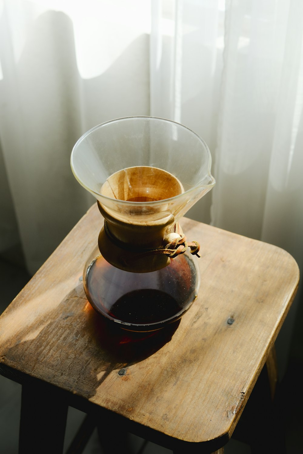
What depth would a depth sensor at the camera report for the glass rim at (x=142, y=202), in mm?
533
What is the longest measurement of the glass bulb base at (x=141, y=292), in mm?
95
How far from the glass funnel top at (x=141, y=156) is the glass bulb base at (x=141, y=292), in mm?
124
Longest visible extent of the glass rim at (x=142, y=202), in mm?
110
How long is the glass funnel top at (x=141, y=156) at its longest point, in mm?
123
Before the grasp: does the glass carafe at (x=141, y=218) fit within a 46 millimetres grip aperture? True or false?
False
What is the depth value of the glass funnel top at (x=141, y=156), in mm?
634
